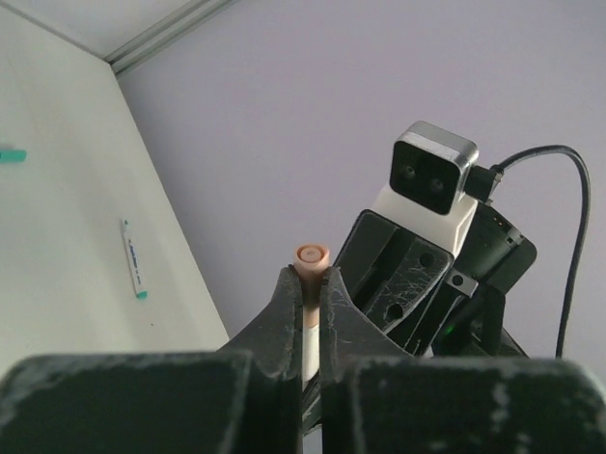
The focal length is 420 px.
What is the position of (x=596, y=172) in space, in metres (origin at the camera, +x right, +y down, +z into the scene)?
(0.449, -0.084, 0.612)

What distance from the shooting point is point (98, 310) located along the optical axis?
46.0 cm

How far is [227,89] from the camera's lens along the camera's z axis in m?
0.750

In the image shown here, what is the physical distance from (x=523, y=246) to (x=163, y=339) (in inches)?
17.20

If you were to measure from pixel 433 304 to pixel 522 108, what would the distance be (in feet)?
1.757

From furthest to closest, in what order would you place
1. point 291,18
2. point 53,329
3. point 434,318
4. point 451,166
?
point 291,18 → point 53,329 → point 434,318 → point 451,166

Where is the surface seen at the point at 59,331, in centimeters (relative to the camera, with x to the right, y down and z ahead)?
(-23.4, 10.0, 40.4)

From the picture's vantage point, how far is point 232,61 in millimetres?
747

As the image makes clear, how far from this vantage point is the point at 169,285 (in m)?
0.599

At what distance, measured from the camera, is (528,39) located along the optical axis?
0.632 metres

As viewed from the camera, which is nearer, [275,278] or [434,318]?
[434,318]

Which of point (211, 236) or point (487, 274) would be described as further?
point (211, 236)

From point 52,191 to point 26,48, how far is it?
0.732ft

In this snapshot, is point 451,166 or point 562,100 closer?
point 451,166

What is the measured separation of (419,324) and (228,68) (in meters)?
0.648

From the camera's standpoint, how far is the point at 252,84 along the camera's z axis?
73.8 cm

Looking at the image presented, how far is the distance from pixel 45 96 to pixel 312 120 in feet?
1.271

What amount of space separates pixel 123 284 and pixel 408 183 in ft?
1.331

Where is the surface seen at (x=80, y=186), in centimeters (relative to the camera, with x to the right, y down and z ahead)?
(-27.7, -5.1, 52.6)

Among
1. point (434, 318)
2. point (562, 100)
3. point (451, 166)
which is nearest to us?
point (451, 166)

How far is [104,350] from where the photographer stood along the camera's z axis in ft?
1.452

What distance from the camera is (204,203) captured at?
760 millimetres

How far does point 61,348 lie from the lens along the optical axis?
1.303ft
